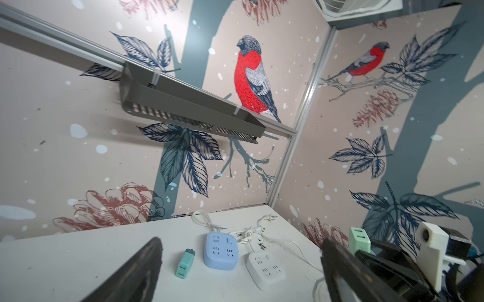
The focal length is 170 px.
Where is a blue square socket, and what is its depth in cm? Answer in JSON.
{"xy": [221, 250], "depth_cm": 49.5}
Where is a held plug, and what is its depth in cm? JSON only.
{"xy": [359, 239], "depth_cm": 30.0}
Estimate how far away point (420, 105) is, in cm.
58.8
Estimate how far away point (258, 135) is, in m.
0.564
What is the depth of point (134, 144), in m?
0.490
